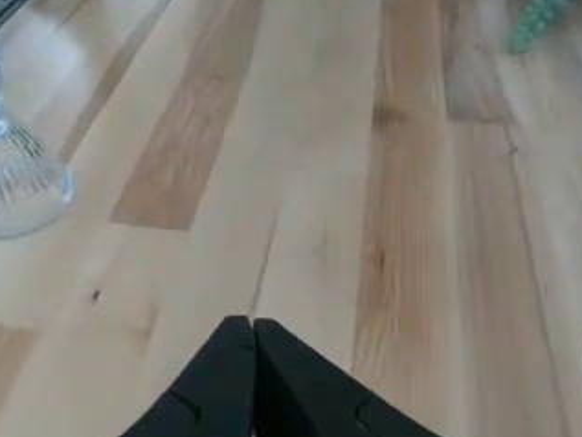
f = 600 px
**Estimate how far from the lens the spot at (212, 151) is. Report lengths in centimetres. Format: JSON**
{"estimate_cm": 35.5}

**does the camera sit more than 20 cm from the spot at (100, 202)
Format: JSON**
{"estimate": true}

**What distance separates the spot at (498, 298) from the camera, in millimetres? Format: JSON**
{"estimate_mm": 274}

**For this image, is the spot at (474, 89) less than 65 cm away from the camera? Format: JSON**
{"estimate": true}

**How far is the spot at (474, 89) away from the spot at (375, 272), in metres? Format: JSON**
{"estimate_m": 0.173}

